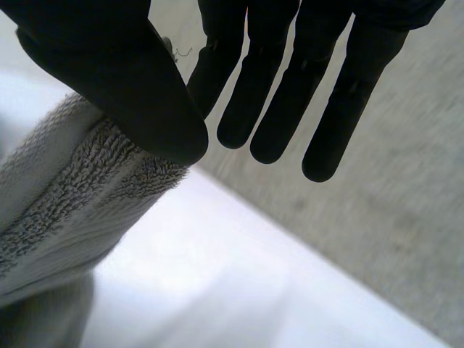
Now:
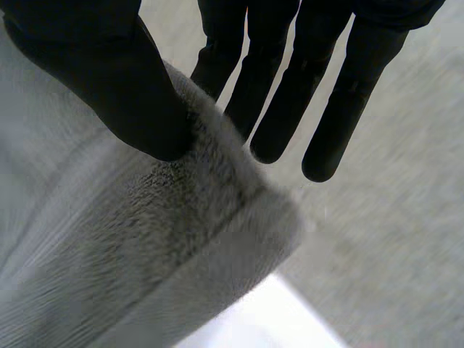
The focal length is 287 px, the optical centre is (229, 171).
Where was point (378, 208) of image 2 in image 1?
[438, 168]
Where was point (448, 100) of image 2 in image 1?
out of view
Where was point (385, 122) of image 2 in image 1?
[426, 70]
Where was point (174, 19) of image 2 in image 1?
[173, 21]
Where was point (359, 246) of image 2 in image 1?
[424, 216]
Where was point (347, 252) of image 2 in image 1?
[411, 226]
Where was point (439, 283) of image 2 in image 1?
out of view
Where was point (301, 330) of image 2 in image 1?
[379, 324]
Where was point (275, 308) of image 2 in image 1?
[343, 302]
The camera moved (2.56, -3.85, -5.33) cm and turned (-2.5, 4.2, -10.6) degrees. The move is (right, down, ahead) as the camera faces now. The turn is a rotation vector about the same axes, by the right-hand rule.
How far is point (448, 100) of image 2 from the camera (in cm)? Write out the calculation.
In image 1: out of view, so can't triangulate
Depth ≈ 52.5 cm
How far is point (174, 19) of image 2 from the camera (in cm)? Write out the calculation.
In image 1: (173, 21)
Lens distortion: small
Without the rotation = (173, 21) rotated by (2.5, -4.2, 10.6) degrees = (180, -8)
Disparity in y = -8 − 19 = -27 px
Pixels from centre = -8 − 171 = -179 px
Depth = (focal length × move down − pixels from centre × move ahead) / disparity = (287 × (-3.85) − (-179) × (-5.33)) / (-27) = (-1104.95 − 954.07) / (-27) = -2059.02 / (-27) = 76.3 cm
